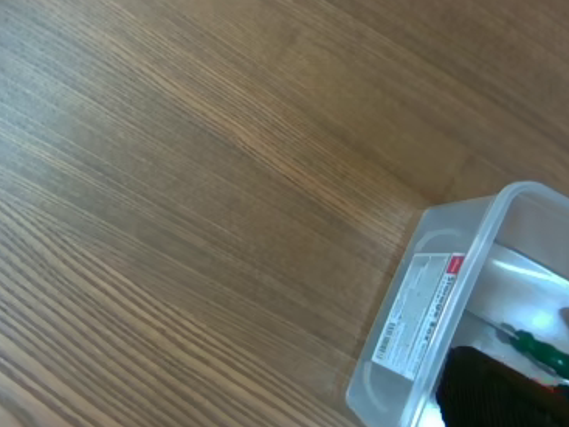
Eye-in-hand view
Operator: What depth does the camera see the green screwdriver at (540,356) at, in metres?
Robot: The depth of the green screwdriver at (540,356) is 0.418 m.
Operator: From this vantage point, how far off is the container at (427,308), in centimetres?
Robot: From the lens, the container at (427,308) is about 32.1 cm away.
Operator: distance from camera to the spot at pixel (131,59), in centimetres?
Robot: The distance between the lens and the spot at pixel (131,59) is 34.0 cm.
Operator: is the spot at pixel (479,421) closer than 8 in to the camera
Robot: Yep.
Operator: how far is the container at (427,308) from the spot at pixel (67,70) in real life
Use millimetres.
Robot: Measured point to point, the spot at pixel (67,70) and the container at (427,308) are 281 mm apart.
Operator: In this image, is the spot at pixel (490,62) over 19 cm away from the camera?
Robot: Yep.
